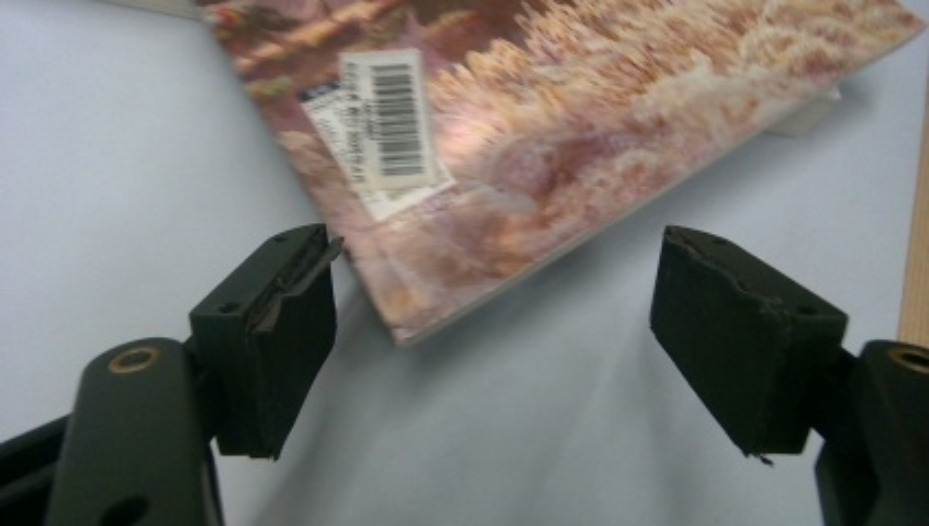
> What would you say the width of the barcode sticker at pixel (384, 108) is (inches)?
~0.8 inches.
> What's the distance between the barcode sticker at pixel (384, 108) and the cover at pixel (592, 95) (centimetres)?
~5.1 centimetres.
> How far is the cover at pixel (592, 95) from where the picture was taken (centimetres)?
~11.7 centimetres.
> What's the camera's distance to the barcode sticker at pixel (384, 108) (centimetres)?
~11.2 centimetres.
